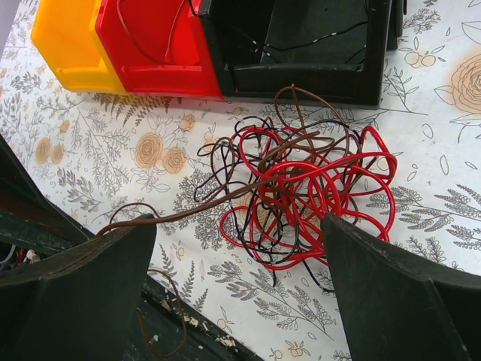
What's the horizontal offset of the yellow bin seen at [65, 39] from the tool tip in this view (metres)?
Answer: left 0.206
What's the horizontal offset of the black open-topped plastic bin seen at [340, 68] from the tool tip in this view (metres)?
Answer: right 0.062
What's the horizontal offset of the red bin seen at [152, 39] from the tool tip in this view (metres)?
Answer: left 0.091
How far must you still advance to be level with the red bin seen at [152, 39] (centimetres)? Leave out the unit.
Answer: 23.0
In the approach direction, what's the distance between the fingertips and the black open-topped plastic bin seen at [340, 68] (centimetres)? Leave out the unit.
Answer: 9.0
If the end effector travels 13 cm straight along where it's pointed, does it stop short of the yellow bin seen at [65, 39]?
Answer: yes
